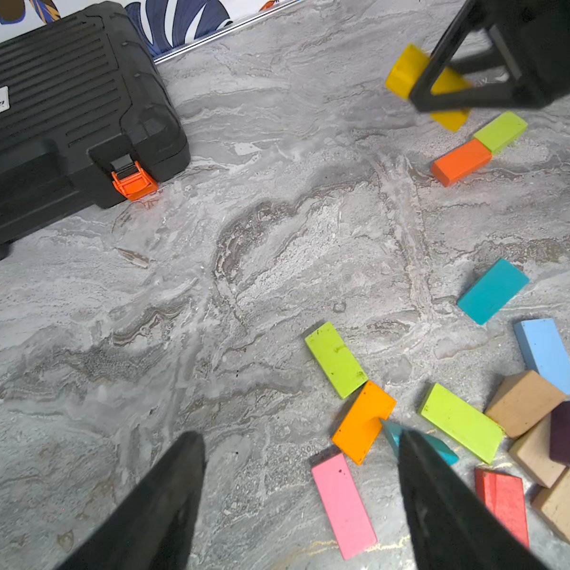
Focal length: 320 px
Please tell me whether the lime green block @ (446, 410) or the yellow block @ (408, 70) is farther from the camera.
(a) the yellow block
(b) the lime green block
(b) the lime green block
How wide does the orange block @ (373, 406) measure?
(a) 0.030 metres
(b) 0.042 metres
(a) 0.030 metres
Planning a pinch grasp on the lime green block @ (446, 410): how wide is it?
(a) 0.122 metres
(b) 0.060 metres
(c) 0.029 metres
(d) 0.248 metres
(c) 0.029 metres
What is the distance between the yellow block @ (408, 70) and the lime green block @ (446, 410), measured point to point?
(a) 0.253 metres
(b) 0.142 metres
(a) 0.253 metres
